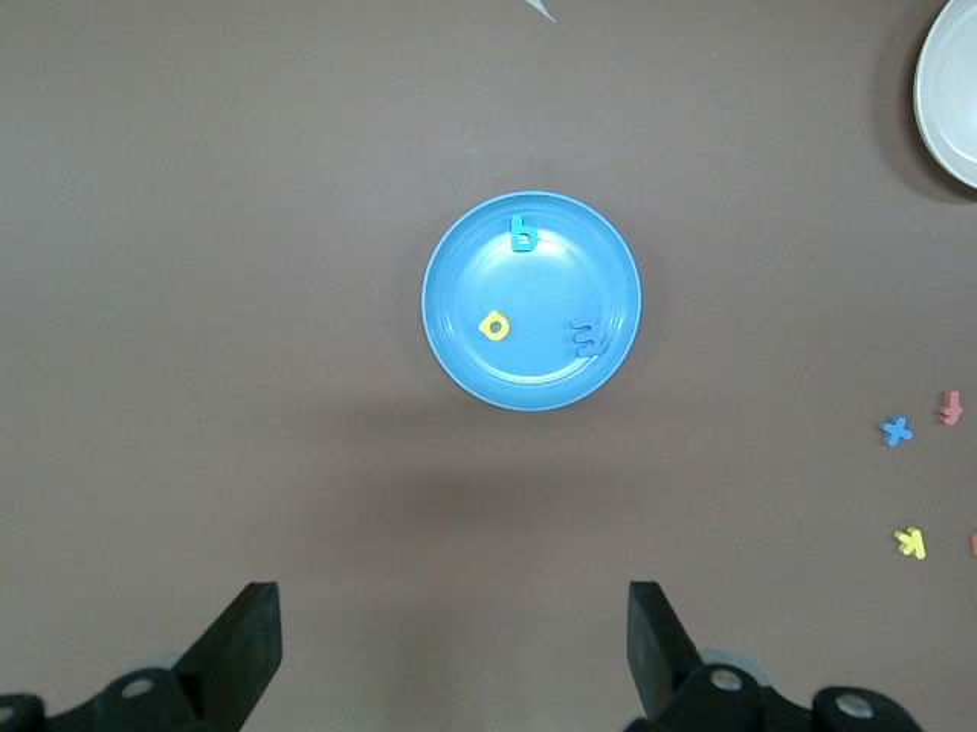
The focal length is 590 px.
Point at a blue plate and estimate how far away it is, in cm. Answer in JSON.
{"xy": [530, 298], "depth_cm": 54.8}
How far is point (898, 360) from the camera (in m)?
0.56
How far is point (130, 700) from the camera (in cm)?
10.0
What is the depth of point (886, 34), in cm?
51.5
